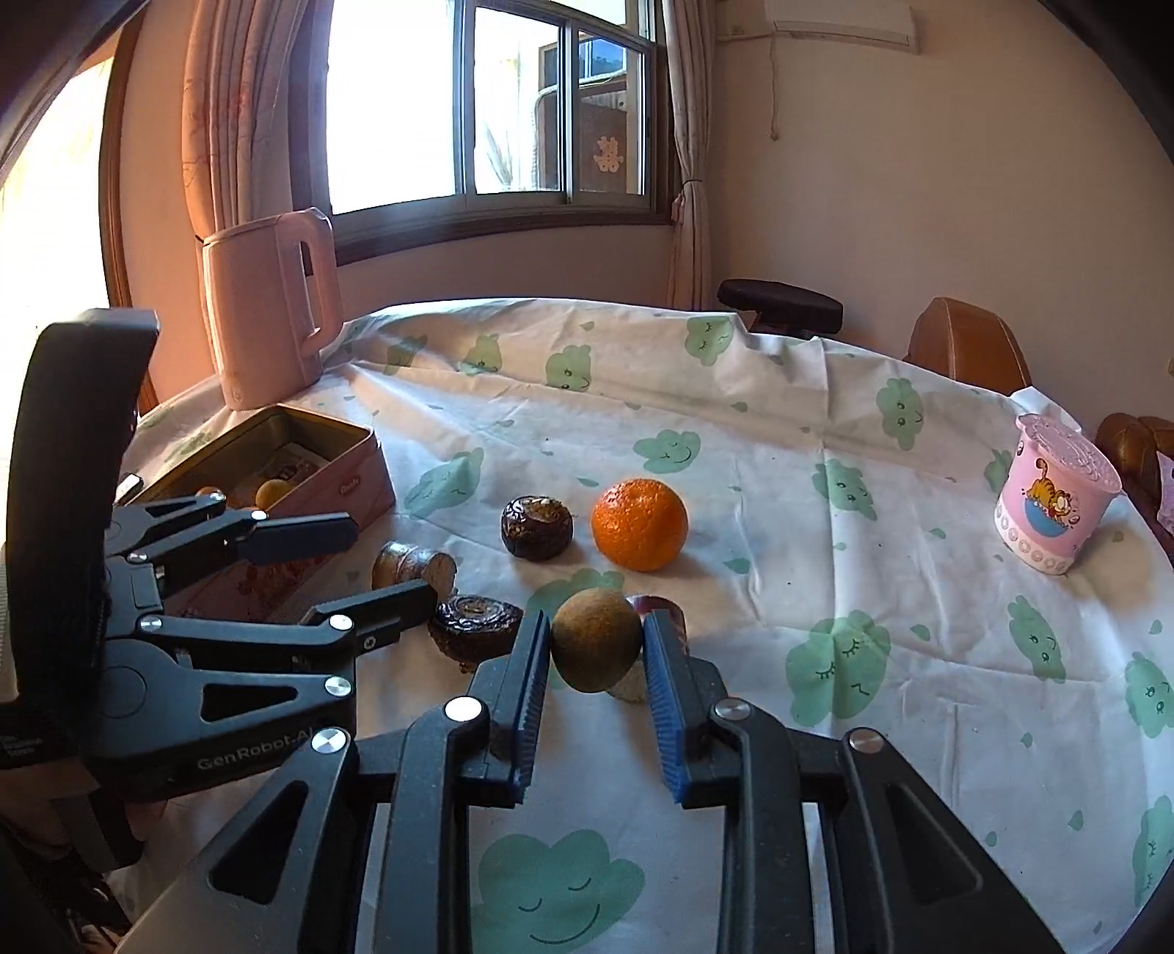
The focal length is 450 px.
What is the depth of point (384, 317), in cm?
45.6
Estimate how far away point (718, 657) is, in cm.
17.3
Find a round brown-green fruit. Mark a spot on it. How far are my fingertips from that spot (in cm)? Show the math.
Where the fingertips would meet: at (595, 629), depth ≈ 12.9 cm
Round brown-green fruit: at (596, 634), depth ≈ 11.2 cm
Forward = object depth - fingertip depth = 11.2 - 12.9 = -1.7 cm
Right of the fingertips ≈ 0.0 cm
Down from the fingertips ≈ -0.4 cm
Distance = sqrt(forward^2 + right^2 + down^2) = sqrt((-1.7)^2 + 0.0^2 + (-0.4)^2) = 1.7 cm
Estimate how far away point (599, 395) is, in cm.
37.3
